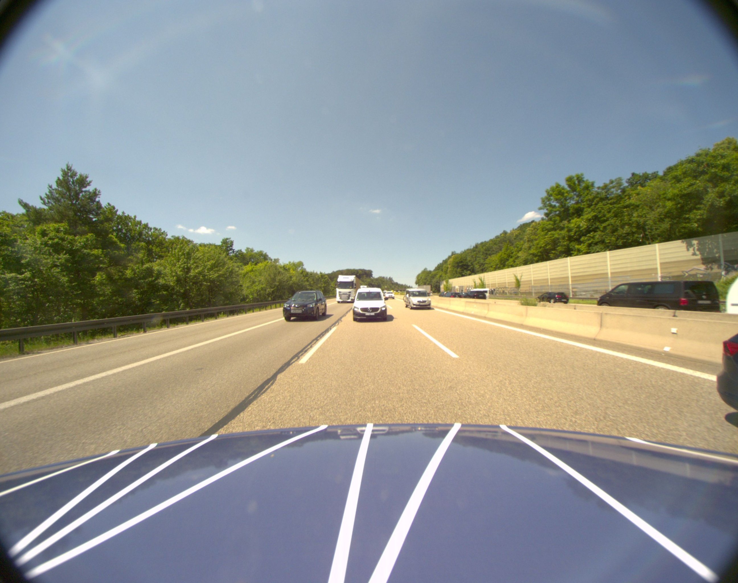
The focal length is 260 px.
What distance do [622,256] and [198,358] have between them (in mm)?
41884

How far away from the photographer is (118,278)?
21.1 m

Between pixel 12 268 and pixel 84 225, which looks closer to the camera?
pixel 12 268

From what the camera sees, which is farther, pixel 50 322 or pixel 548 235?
pixel 548 235

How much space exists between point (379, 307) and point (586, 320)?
8.77 metres

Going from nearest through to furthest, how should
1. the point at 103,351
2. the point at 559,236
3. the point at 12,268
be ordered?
the point at 103,351 < the point at 12,268 < the point at 559,236

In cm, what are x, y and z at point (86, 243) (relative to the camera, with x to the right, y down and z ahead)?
(-1720, -310, 1569)

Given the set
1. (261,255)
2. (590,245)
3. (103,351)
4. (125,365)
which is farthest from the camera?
(261,255)

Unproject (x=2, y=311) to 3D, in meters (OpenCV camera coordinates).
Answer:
(-18.61, 0.88, 13.12)

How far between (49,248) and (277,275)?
2693 cm

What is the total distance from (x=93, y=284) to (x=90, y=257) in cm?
339

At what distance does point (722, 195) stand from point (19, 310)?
50500 mm

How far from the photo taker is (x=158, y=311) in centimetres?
2103

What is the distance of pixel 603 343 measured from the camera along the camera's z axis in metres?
7.02

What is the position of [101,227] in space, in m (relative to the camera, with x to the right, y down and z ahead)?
(-19.00, -4.73, 18.31)

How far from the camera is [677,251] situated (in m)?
26.7

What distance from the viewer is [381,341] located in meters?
8.71

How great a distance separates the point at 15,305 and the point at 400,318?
19.9 meters

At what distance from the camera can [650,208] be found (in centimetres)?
3439

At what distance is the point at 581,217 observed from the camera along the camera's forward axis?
122 ft

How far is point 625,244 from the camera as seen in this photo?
32299 mm

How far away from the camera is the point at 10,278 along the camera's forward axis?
11.4 m
